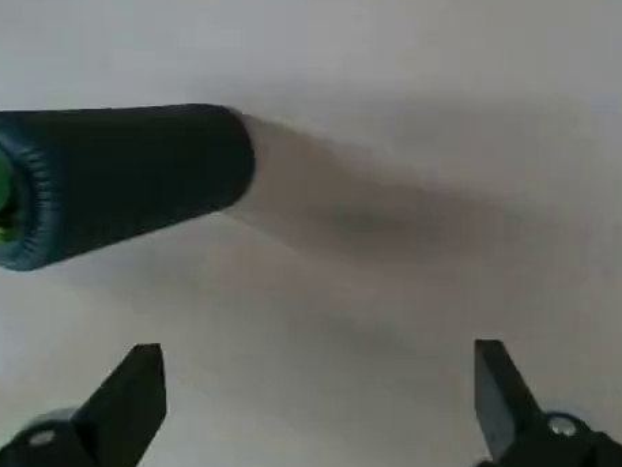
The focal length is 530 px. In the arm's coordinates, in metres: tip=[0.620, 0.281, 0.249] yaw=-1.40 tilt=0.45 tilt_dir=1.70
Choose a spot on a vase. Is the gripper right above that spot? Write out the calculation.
Vase: at (119, 179)
Where the gripper would land: (493, 202)
Gap right in the image ≈ -0.208 m
Gap up in the image ≈ 0.026 m
Image right, in the arm's axes = (cos(yaw), sin(yaw)) = (cos(-1.40), sin(-1.40)) = (0.170, -0.985)
Image up, in the arm's axes = (-sin(yaw), cos(yaw)) = (0.985, 0.170)
Move = gap right · image right + gap up · image up = -0.208 · (0.170, -0.985) + 0.026 · (0.985, 0.170) = (-0.010, 0.209) m
Target = tip + move = (0.620, 0.281) + (-0.010, 0.209) = (0.610, 0.490) m
Distance to move = √((-0.010)² + 0.209²) = 0.209 m
Lined up (within 0.02 m)? 0.209 ≥ 0.02, so no
